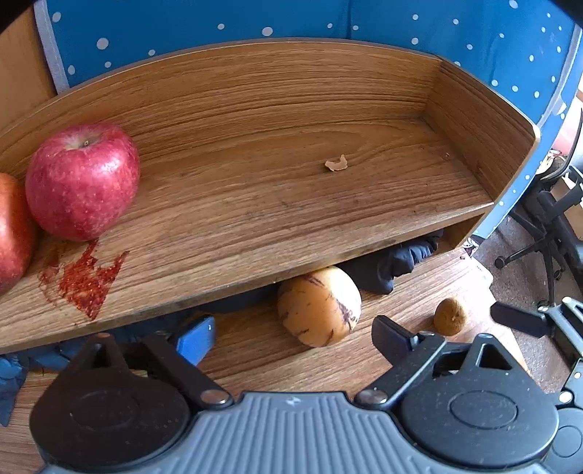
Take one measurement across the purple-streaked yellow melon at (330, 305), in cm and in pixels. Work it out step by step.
True size ~ 4.8 cm
Opposite edges: (281, 321), (360, 296)
Size in the image = sqrt((360 - 281)**2 + (321 - 296)**2) = 83 px
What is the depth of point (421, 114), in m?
0.203
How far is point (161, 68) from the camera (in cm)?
10.9
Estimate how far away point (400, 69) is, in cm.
15.9
